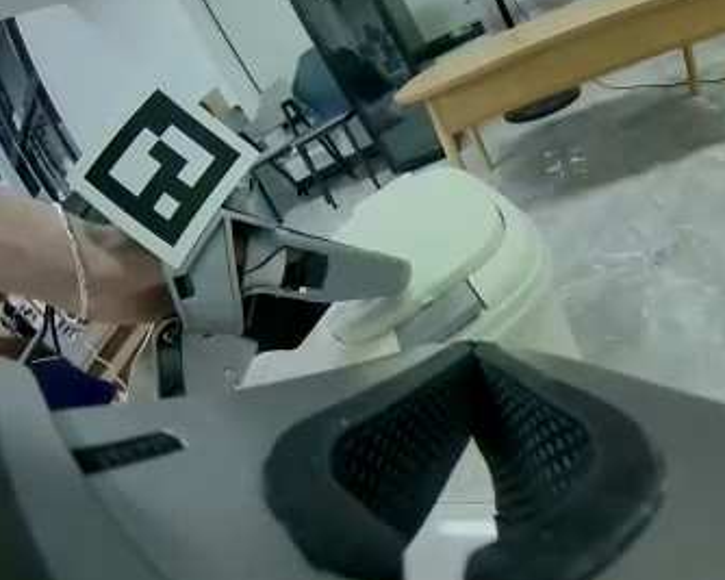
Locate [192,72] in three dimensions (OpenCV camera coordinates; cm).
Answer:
(-137.2, -144.8, 211.4)

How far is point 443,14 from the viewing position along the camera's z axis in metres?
1.465

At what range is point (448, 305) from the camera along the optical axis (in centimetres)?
22.9

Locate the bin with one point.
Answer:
(439, 240)

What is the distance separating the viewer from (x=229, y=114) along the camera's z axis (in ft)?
6.822

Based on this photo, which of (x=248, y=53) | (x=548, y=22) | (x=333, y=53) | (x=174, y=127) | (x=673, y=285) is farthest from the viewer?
(x=248, y=53)

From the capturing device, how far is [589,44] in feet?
1.343

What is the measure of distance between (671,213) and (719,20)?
0.459 metres

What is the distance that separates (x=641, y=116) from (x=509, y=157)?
53.0 centimetres

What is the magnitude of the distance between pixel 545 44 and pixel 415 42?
1.030 metres

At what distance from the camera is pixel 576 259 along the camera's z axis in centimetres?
62.5

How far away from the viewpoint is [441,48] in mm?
1628

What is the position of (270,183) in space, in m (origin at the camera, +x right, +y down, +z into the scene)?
(-0.668, -0.703, 2.301)

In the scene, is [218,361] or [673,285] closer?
[218,361]

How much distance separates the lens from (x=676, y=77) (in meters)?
0.694

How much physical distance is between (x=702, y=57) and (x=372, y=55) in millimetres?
1504

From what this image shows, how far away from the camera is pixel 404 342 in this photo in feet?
0.792

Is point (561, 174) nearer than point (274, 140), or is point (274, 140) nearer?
point (561, 174)
